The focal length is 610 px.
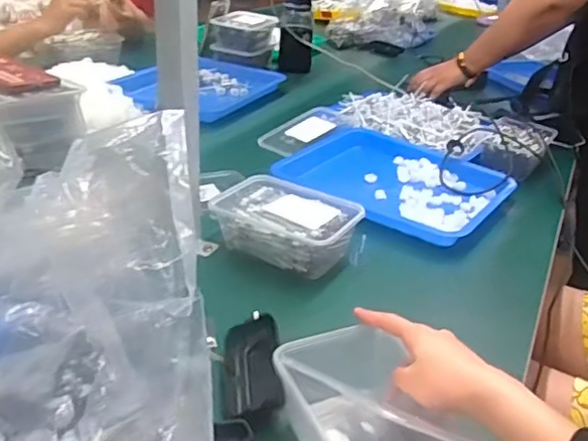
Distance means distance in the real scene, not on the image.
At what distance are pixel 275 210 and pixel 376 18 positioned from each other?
1.367 m

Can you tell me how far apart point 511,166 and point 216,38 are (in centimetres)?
78.8

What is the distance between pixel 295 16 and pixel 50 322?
1.162 m

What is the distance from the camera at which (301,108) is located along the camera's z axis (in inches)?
46.51

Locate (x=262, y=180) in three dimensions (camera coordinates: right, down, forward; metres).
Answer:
(-0.039, -0.055, 0.841)

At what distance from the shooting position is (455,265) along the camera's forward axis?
0.824 m

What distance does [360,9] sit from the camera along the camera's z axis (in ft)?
6.286

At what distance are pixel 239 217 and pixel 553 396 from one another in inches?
19.00

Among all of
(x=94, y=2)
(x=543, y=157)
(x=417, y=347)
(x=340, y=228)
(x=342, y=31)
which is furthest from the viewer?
(x=342, y=31)

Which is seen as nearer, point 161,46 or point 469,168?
point 161,46

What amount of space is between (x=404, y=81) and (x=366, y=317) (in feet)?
2.855

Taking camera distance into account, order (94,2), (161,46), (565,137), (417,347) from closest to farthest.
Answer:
(417,347), (161,46), (565,137), (94,2)

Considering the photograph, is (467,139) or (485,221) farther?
(467,139)

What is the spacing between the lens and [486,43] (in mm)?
1211

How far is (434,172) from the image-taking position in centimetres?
98.7

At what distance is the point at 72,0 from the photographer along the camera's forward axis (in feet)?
4.285

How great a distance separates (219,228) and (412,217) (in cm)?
27.2

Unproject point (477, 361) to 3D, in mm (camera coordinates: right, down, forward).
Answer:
(145, 112, 468)

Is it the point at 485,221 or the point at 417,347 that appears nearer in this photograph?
the point at 417,347

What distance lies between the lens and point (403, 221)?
851 mm

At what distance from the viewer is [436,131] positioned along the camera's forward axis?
1091 mm

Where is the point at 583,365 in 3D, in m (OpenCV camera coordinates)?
(0.475, 0.241, 0.948)

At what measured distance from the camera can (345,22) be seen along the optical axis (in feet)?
6.253
